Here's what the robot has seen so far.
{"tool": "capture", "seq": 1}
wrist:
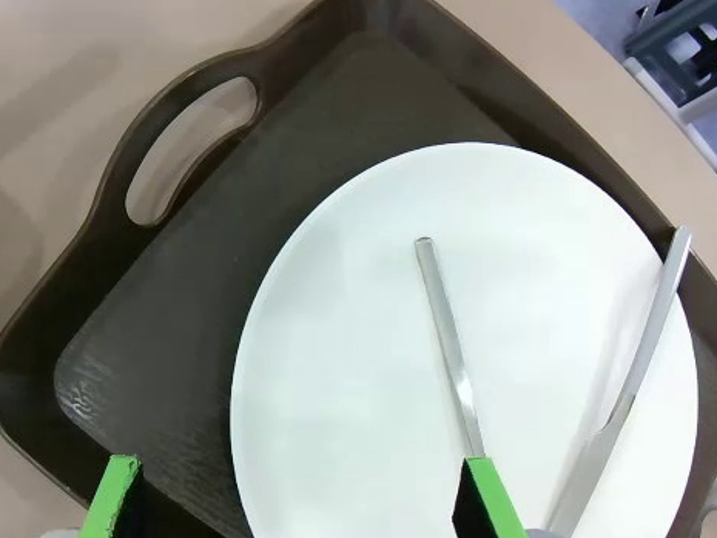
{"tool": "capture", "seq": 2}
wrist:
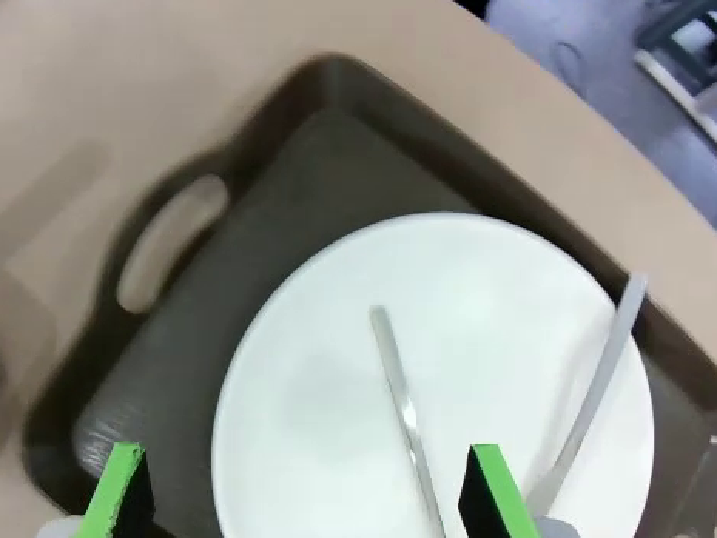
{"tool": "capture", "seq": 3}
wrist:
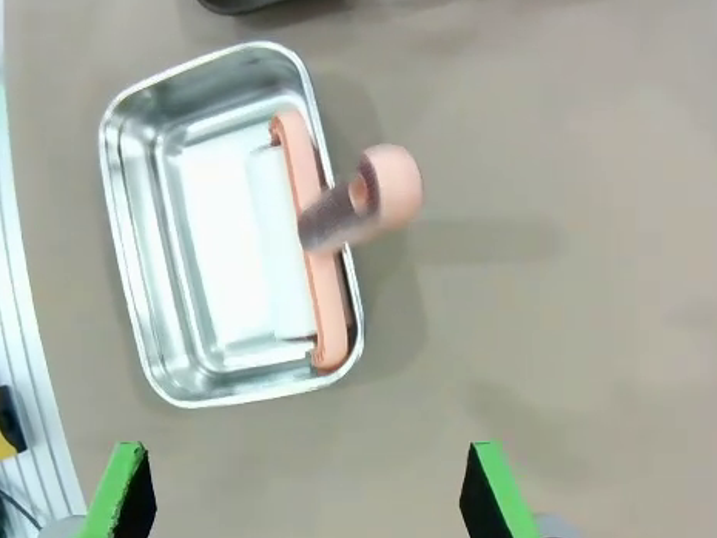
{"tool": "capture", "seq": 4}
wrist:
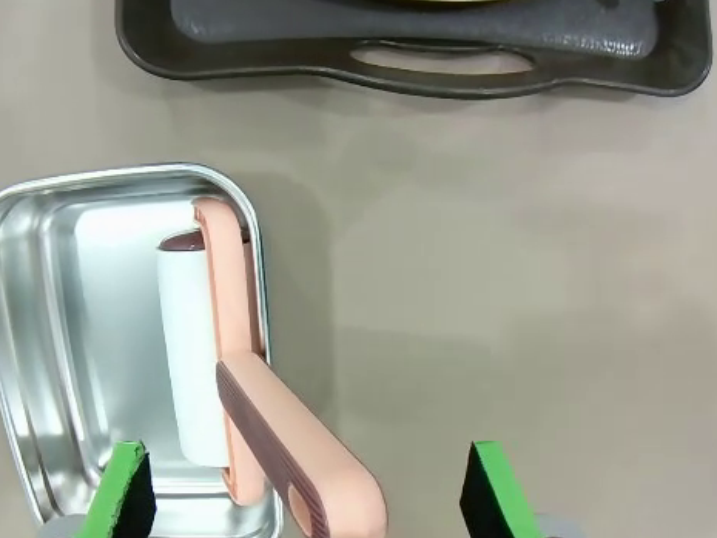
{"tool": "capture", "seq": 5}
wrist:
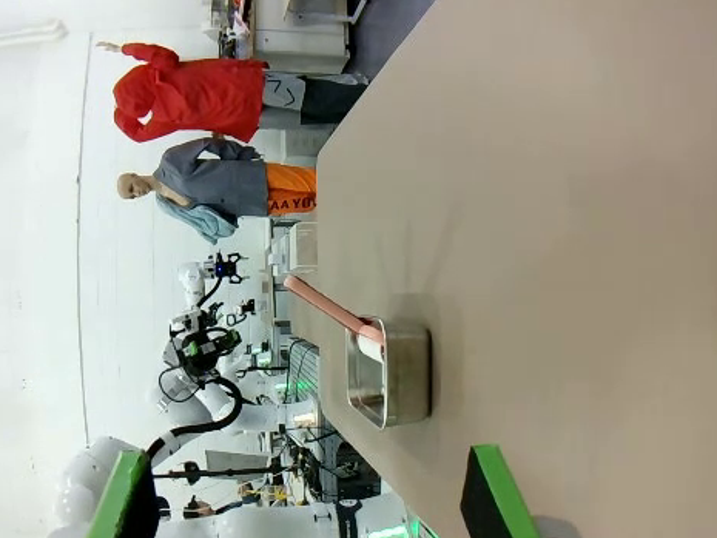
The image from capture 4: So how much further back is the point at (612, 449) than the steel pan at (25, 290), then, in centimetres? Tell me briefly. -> Looks like 6.7 centimeters.
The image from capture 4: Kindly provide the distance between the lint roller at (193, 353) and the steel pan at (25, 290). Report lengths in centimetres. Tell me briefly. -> Close to 9.6 centimeters.
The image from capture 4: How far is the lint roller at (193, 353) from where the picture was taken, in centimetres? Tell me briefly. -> Looks like 22.4 centimeters.
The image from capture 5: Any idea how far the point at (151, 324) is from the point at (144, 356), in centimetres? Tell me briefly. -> It comes to 26.6 centimeters.
